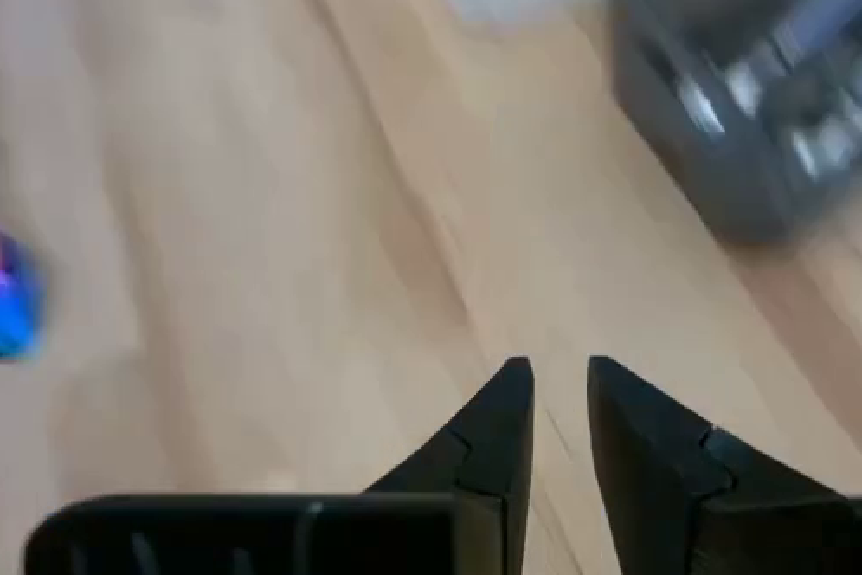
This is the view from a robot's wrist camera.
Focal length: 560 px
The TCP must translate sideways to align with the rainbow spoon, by 9.8 in to the left.
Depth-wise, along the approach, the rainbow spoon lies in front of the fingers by 5.6 in.
